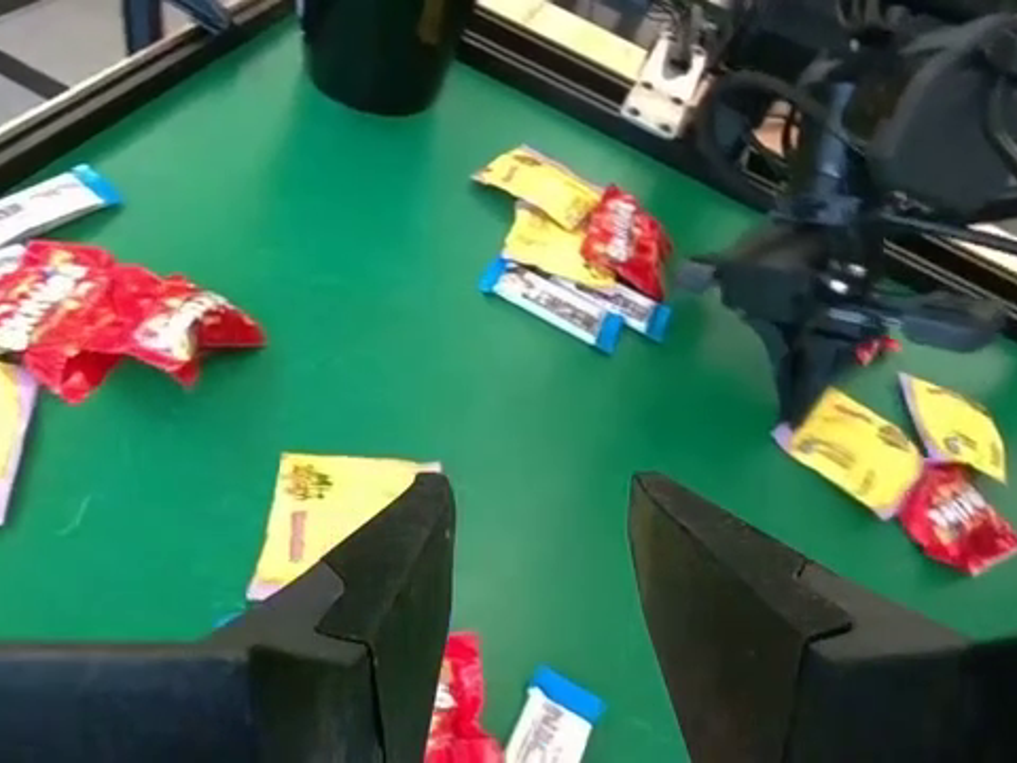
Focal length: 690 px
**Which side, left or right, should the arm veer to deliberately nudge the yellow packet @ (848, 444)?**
Right

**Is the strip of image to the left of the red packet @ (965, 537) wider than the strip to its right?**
Yes

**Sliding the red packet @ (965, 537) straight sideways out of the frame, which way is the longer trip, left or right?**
Left

